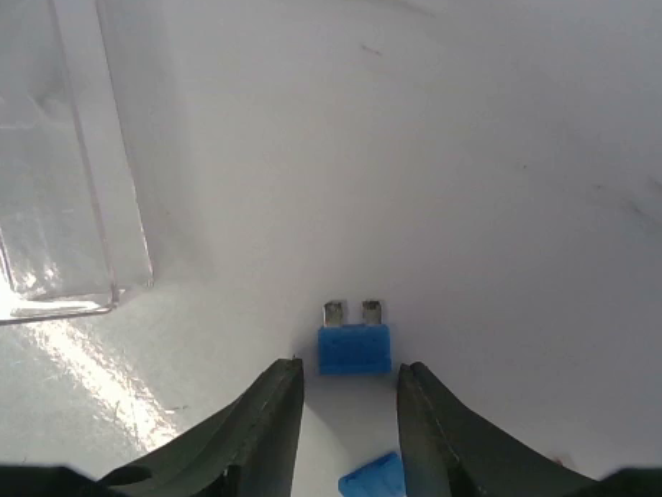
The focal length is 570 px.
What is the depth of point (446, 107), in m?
0.136
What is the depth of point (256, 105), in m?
0.136
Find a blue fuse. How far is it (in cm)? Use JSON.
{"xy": [350, 350], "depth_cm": 15.0}
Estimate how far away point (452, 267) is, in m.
0.146
